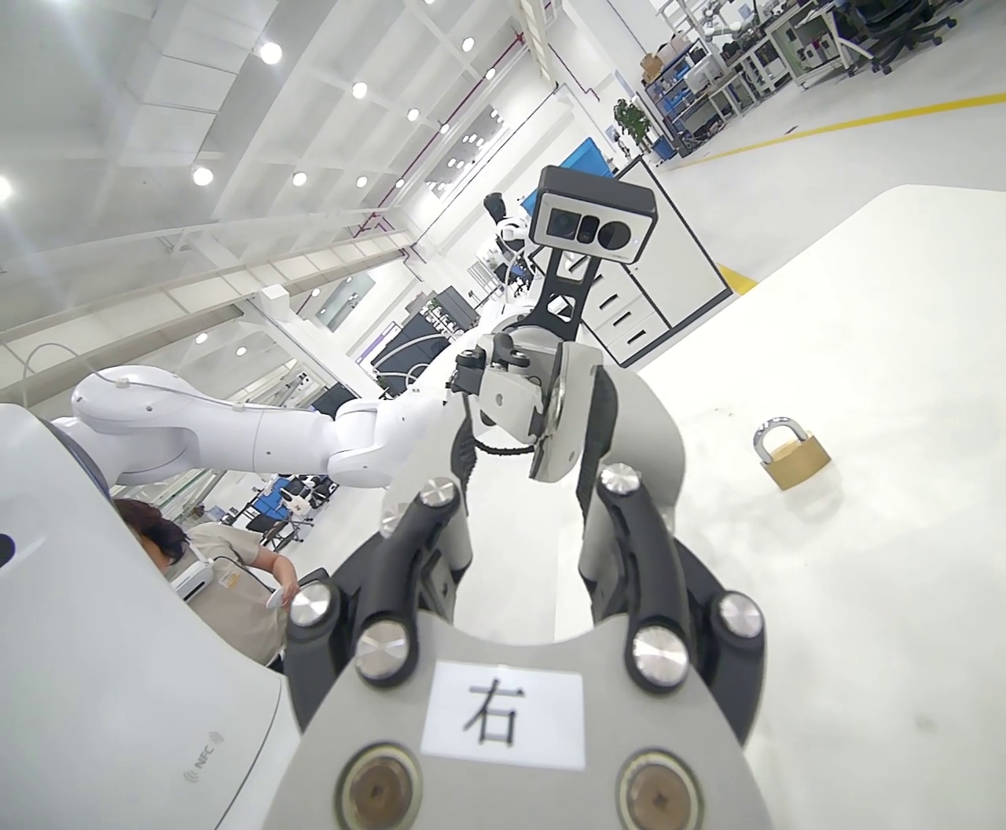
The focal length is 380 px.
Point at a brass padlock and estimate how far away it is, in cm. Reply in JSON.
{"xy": [798, 459], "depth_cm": 28.4}
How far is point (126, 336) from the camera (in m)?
3.232
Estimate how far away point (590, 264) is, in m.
0.241
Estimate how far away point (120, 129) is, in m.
2.459
